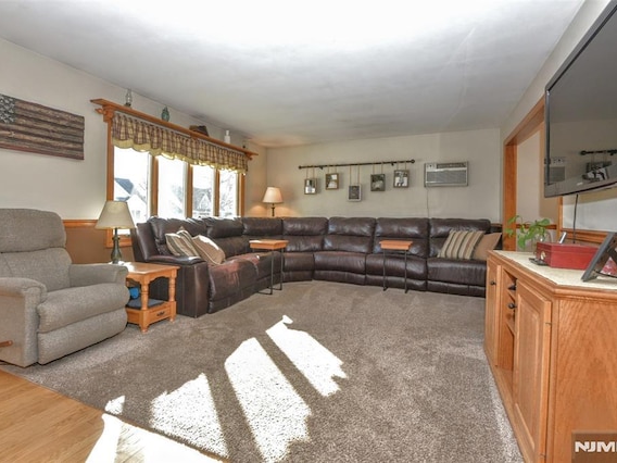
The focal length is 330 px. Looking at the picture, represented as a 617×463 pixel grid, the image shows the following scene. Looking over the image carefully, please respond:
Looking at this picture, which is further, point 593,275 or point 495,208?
point 495,208

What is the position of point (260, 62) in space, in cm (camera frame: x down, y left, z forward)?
(-145, 42, 285)

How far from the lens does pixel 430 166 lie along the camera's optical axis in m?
5.35

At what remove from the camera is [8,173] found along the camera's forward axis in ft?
8.31

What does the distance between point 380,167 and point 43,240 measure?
15.4ft

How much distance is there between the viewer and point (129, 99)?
338 cm

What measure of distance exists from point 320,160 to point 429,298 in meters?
3.21

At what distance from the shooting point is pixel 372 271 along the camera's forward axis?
4533mm

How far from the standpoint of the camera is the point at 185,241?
3.37 m

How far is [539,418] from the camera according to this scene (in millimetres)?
1105

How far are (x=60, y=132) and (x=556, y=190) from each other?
377 cm

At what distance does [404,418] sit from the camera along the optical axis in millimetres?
1549

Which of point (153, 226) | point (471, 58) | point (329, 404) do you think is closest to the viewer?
point (329, 404)

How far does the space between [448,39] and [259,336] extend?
8.67ft

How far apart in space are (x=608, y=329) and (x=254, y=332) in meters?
2.19

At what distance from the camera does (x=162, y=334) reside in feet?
8.47

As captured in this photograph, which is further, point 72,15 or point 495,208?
point 495,208

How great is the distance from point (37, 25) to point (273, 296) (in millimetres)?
3126

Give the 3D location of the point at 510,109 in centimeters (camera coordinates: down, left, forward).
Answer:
(-148, -243, 416)

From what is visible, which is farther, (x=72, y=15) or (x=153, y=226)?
(x=153, y=226)

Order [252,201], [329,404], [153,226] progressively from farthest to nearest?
[252,201] > [153,226] > [329,404]

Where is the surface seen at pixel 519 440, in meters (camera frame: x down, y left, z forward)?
(0.82, -0.83, 1.35)

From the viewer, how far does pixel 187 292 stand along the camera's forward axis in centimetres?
300
